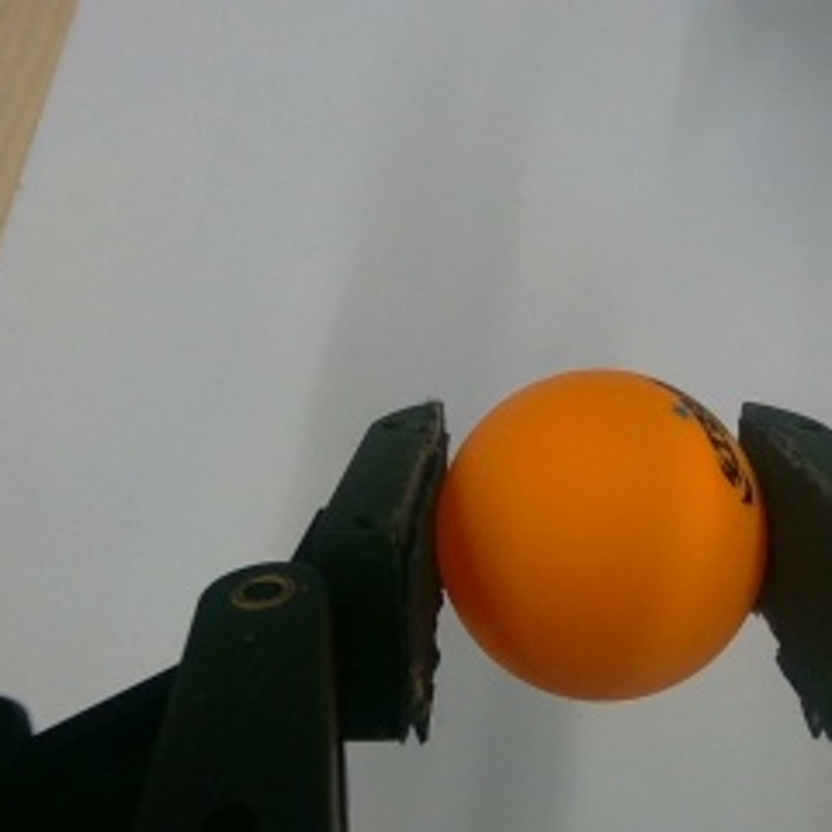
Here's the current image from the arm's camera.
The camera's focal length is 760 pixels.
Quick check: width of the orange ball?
Approximately 3.3 cm.
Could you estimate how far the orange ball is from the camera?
Approximately 7.0 cm.
